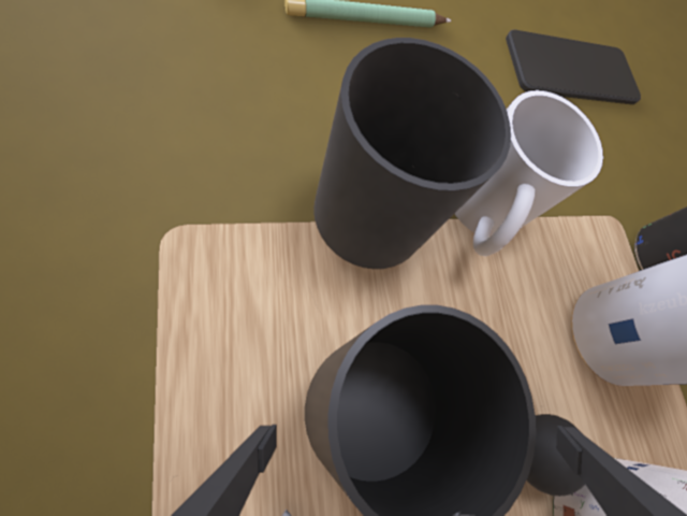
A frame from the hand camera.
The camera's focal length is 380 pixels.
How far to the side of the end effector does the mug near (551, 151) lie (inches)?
About 4.1 inches to the right.
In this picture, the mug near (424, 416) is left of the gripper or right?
That's right.
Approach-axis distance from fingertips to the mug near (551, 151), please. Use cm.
Approximately 14.3 centimeters.
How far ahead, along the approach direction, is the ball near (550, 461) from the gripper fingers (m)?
0.064 meters forward.
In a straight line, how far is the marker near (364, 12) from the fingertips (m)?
About 0.319 meters.
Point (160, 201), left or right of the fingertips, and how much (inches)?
Approximately 5.7 inches to the left.
